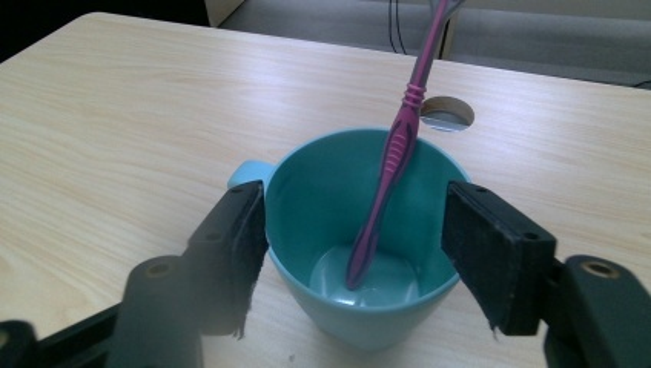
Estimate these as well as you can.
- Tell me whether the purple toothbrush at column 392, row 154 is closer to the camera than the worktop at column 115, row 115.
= yes
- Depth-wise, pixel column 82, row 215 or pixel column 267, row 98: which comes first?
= pixel column 82, row 215
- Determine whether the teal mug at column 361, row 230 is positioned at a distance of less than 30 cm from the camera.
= yes
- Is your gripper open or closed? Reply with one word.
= Open
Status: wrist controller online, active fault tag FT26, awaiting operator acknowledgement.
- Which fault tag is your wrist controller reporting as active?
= FT26
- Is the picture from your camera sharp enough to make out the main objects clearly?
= Yes, reasonably sharp
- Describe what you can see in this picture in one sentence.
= A purple toothbrush stands in a teal cup on a light wood-look table, with black gripper fingers on either side of the cup.
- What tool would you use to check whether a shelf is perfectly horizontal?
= A spirit level
